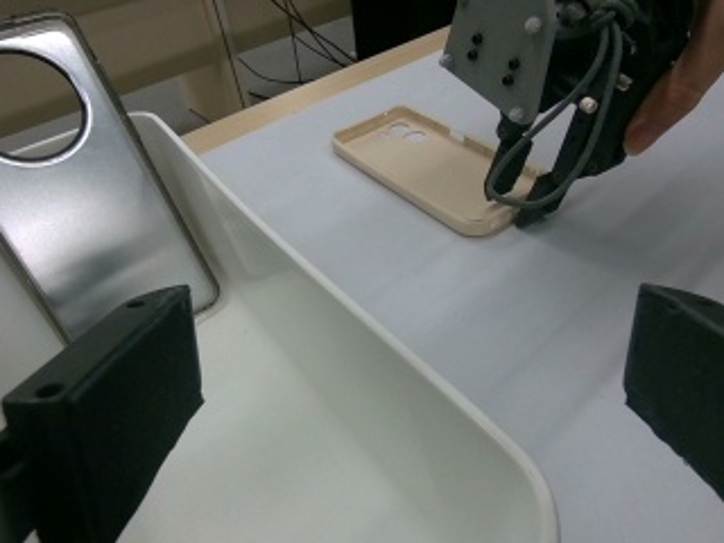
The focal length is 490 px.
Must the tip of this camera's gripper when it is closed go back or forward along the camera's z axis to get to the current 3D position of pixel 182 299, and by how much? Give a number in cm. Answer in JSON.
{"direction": "back", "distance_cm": 2.3}

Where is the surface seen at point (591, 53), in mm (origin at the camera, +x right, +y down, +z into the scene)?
(97, -92, 203)

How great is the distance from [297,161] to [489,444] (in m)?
0.327

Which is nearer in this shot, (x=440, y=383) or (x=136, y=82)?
(x=440, y=383)

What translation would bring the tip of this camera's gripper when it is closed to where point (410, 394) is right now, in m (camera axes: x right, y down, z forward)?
(0.001, 0.026, 0.020)

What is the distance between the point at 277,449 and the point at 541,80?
0.189m

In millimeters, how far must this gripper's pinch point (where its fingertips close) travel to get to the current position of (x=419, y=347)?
139

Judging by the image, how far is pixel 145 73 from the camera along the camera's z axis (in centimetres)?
153.6

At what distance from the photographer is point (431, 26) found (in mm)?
1454

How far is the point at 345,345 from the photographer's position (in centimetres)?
15.8

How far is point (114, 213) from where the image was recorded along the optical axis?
0.255 metres

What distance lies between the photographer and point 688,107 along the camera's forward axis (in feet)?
0.709

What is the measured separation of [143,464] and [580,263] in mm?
260

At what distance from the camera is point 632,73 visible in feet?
0.682

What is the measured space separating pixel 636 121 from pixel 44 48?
28.4 cm

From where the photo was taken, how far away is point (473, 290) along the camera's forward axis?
10.75 inches

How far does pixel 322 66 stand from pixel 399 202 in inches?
77.61

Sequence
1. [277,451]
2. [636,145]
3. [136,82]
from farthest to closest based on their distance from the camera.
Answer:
[136,82], [636,145], [277,451]

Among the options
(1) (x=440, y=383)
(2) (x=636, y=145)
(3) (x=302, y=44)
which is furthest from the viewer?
(3) (x=302, y=44)

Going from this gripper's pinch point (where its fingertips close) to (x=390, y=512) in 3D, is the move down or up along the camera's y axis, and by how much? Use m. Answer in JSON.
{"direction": "down", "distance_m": 0.085}

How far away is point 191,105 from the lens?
83.34 inches

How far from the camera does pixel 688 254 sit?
275mm

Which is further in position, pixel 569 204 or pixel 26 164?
pixel 569 204

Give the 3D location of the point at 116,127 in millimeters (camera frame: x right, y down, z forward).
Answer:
(-126, -74, 255)

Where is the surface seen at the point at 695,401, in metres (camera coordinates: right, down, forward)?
(0.054, 0.021, 0.077)

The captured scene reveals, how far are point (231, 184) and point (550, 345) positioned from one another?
10.38 inches
